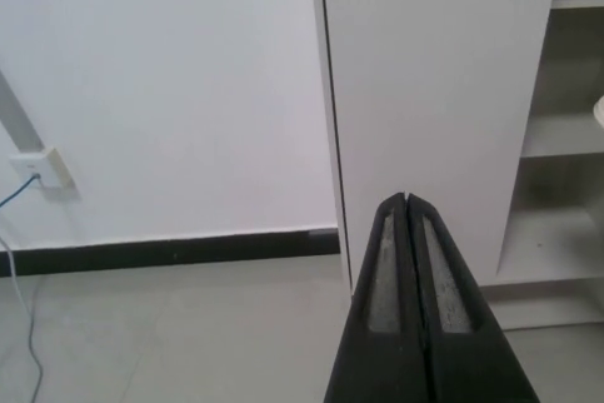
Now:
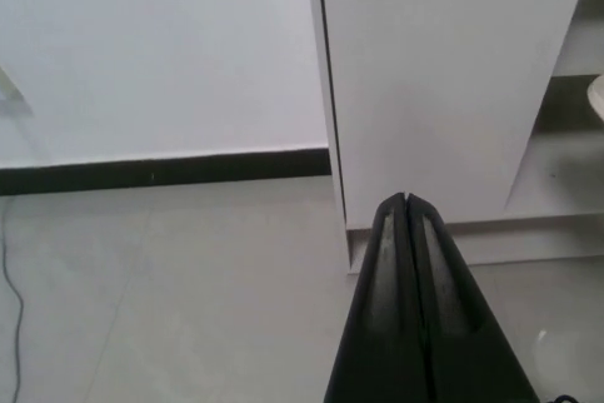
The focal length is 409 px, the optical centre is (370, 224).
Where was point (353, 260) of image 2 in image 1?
hidden
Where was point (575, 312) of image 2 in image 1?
[576, 377]
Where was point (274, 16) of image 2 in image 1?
[292, 118]
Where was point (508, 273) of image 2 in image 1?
hidden
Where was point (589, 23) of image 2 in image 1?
[553, 116]
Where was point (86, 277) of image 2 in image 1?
[106, 347]
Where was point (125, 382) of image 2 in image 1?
out of view
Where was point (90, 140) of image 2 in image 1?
[125, 222]
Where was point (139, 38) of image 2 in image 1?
[179, 136]
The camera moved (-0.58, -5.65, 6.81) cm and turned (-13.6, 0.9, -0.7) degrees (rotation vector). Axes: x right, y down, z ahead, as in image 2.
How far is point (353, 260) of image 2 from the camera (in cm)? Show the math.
In image 1: hidden, so can't triangulate
Depth by eye ~ 76.0 cm
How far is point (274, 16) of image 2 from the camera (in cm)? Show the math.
In image 1: (292, 118)
Lens distortion: small
Corrected for the turn = (292, 118) rotated by (13.6, -0.9, 0.7) degrees = (279, 4)
Disparity in y = 4 - 16 = -12 px
Pixels from centre = 4 - 224 = -220 px
Depth = (focal length * move down - pixels from centre * move ahead) / disparity = (409 * (-5.65) - (-220) * 6.81) / (-12) = (-2310.85 - (-1498.2)) / (-12) = -812.65 / (-12) = 67.7 cm
